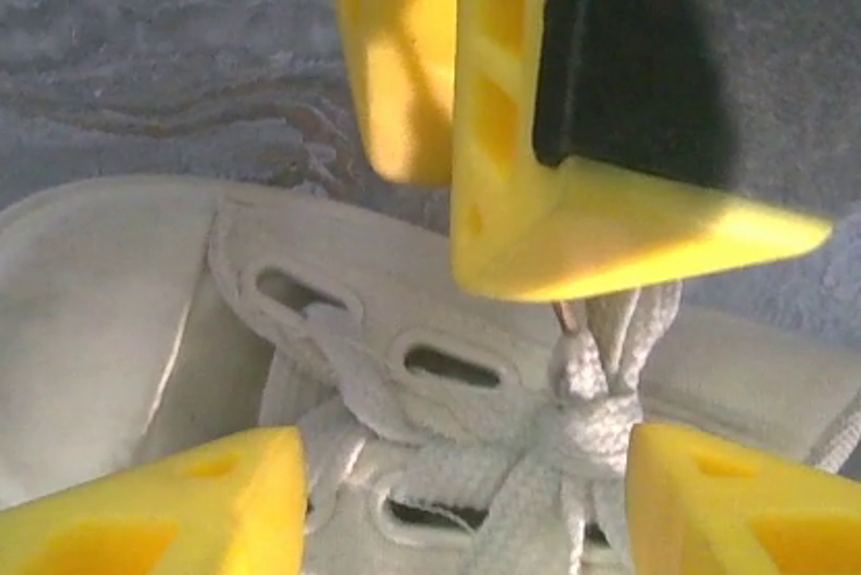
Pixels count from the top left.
[request] If a tape measure were stretched from the light sneaker at [133, 320] to the knot at [579, 436], which way would it unroll in the image, left or right?
A. right
B. left
[reply] A. right
[request] Looking through the wrist camera, on which side of the gripper would you find the light sneaker at [133, 320]: left or right?
A. left
B. right
[reply] A. left
